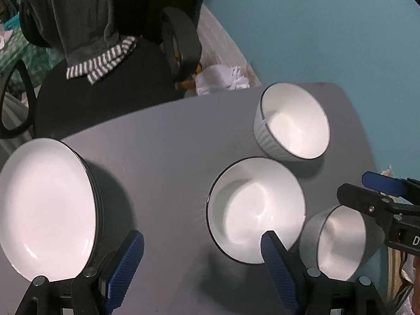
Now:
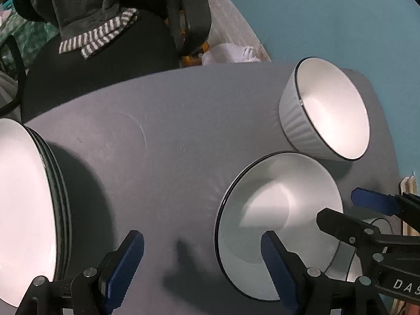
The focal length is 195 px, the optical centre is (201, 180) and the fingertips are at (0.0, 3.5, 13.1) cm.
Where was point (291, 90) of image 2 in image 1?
[259, 112]
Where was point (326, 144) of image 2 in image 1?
[285, 150]
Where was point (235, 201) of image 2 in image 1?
[222, 197]
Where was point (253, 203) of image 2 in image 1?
[237, 198]
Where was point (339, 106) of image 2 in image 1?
[305, 118]
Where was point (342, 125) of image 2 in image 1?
[307, 132]
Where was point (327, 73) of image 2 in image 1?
[292, 93]
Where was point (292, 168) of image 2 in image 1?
[262, 169]
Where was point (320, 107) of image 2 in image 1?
[289, 121]
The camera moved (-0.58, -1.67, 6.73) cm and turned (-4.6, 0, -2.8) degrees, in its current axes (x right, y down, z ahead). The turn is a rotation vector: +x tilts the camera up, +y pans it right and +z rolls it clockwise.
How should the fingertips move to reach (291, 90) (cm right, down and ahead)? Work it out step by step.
Same point in image 1: (259, 112)
Lens distortion: too large to triangulate
Depth by eye ≈ 15.2 cm
Right of the camera ≈ 8.3 cm
Down from the camera ≈ -8.4 cm
Offset = (right, down, depth) − fingertips = (8.3, -8.4, 15.2) − (0.0, 3.5, 13.1) = (8.3, -11.9, 2.1) cm
Would closing now pinch that exact spot? no
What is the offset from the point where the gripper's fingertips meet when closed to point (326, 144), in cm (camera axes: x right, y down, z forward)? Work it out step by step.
Same point in image 1: (285, 150)
Lens distortion: too large to triangulate
Depth by eye ≈ 14.2 cm
Right of the camera ≈ 10.8 cm
Down from the camera ≈ -3.1 cm
Offset = (right, down, depth) − fingertips = (10.8, -3.1, 14.2) − (0.0, 3.5, 13.1) = (10.8, -6.6, 1.1) cm
Would closing now pinch that exact spot? no
